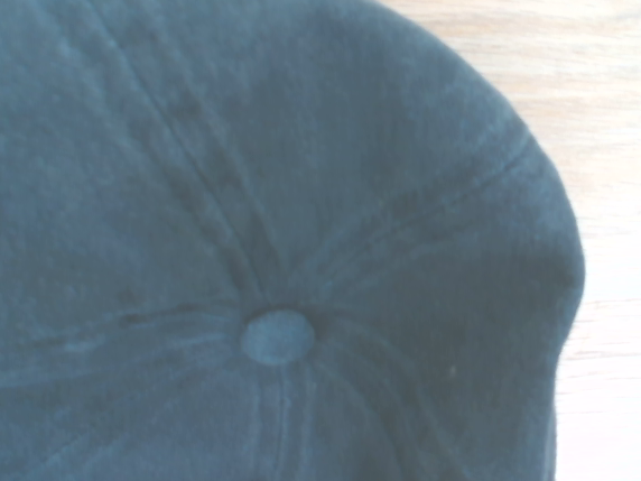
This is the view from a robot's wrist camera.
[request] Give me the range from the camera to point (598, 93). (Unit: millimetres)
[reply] roughly 189 mm
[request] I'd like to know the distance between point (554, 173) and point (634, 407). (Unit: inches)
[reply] roughly 2.9 in
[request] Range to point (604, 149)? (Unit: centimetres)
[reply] roughly 19.0 cm
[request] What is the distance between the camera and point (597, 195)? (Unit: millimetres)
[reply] roughly 191 mm
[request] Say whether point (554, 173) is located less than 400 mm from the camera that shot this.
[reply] yes
